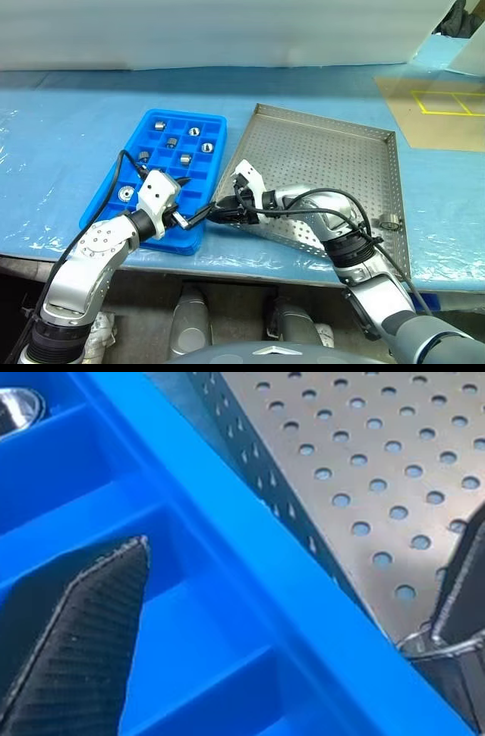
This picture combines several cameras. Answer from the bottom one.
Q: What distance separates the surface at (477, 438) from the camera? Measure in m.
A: 0.245 m
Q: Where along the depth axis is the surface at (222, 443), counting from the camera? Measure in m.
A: 0.263 m
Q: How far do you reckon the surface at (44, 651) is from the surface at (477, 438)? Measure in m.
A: 0.214 m
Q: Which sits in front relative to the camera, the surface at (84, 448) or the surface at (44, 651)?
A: The surface at (44, 651)
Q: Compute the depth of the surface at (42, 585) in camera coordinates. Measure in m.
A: 0.081 m
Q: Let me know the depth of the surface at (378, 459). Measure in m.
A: 0.245 m
